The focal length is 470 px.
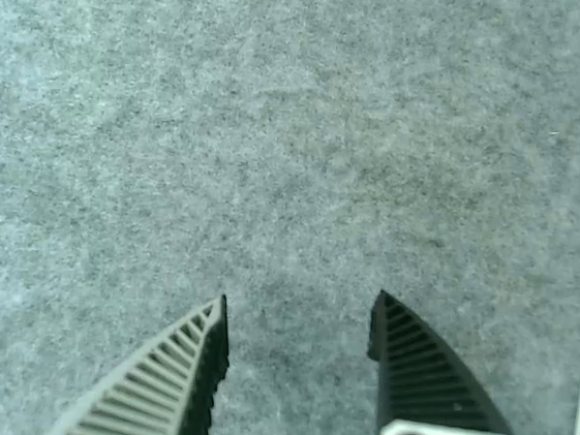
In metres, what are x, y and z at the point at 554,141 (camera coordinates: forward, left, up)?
(0.206, -0.114, 0.033)

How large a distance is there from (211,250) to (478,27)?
15.9 centimetres

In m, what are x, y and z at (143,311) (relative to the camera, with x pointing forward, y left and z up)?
(0.165, 0.052, -0.034)

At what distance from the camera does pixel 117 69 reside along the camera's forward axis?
192 mm

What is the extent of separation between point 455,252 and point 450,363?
0.329 ft

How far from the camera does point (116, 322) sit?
16.3 centimetres

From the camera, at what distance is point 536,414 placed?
171 mm

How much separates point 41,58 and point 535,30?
21.8 centimetres

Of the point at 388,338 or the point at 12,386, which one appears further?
the point at 12,386

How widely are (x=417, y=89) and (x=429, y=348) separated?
139mm

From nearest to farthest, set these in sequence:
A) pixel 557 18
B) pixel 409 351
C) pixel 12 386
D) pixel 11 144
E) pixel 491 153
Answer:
1. pixel 409 351
2. pixel 12 386
3. pixel 11 144
4. pixel 491 153
5. pixel 557 18

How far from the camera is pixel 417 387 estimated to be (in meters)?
0.087

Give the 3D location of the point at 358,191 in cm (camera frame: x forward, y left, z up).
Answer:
(18.8, -2.7, 1.0)

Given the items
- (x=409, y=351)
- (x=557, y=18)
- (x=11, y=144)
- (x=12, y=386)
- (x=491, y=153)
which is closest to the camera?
(x=409, y=351)

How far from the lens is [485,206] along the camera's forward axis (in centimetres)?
19.3

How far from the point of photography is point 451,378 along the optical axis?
0.289ft

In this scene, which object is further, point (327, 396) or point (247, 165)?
point (247, 165)

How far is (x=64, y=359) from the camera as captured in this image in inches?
6.21

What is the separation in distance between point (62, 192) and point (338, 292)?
0.363ft

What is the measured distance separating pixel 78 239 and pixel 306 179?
0.293ft

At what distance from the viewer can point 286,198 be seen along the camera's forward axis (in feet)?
0.602

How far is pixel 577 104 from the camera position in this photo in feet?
0.698

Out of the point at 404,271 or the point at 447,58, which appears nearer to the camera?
the point at 404,271
